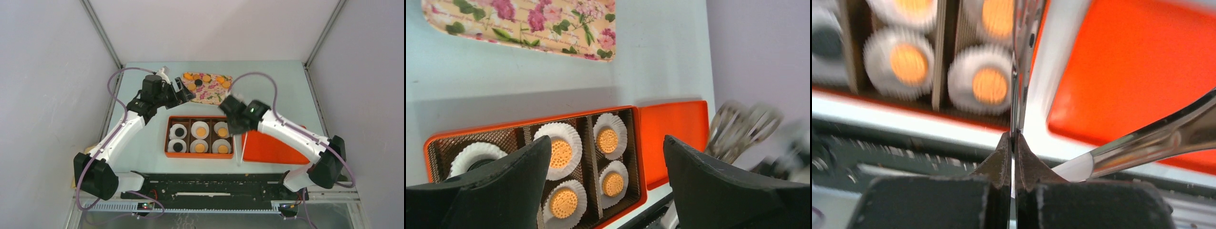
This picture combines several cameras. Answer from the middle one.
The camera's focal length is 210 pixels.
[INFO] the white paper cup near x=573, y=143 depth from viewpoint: 36.5 cm.
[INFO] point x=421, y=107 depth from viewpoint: 24.8 cm.
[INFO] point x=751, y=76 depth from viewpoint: 67.8 cm.
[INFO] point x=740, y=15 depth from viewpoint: 67.6 cm.
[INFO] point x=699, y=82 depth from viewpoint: 66.2 cm.
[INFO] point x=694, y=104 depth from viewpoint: 63.5 cm.
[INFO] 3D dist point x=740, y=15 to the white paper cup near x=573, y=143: 70.3 cm.
